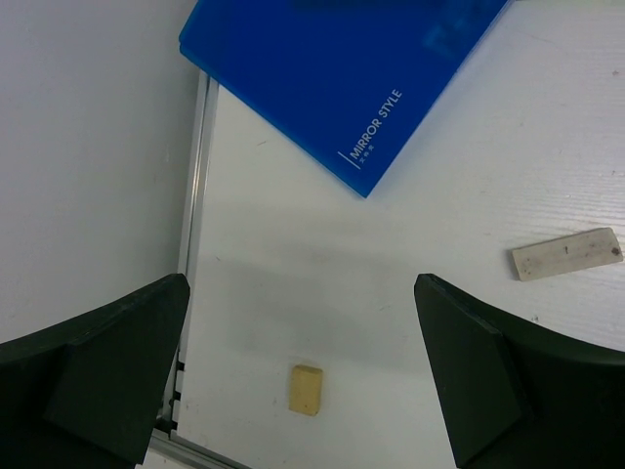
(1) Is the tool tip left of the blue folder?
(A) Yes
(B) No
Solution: A
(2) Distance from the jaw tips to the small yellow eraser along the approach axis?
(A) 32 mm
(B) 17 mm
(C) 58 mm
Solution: B
